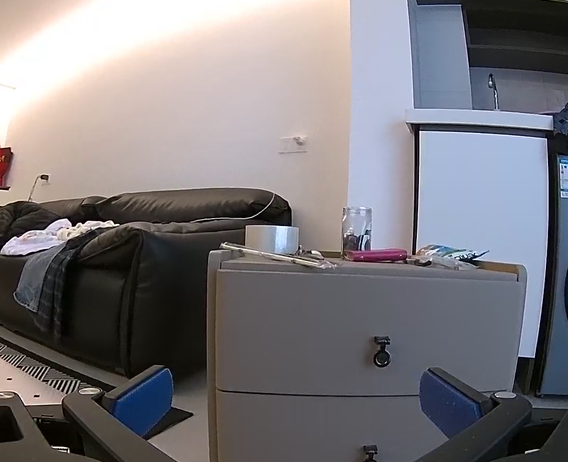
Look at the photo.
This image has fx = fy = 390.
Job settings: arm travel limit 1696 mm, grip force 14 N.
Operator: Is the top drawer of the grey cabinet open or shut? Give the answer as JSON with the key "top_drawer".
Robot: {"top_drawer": "shut"}
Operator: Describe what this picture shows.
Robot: A robot's gripper faces a grey drawer cabinet with small items on top, with a black leather sofa draped with clothes to the left and a white counter with a tap to the right.
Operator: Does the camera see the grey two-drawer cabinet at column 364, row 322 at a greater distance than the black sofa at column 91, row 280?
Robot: No
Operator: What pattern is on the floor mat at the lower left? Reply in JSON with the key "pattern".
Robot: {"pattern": "black and white stripes"}
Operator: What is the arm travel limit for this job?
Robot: The arm travel limit is 1696 mm.
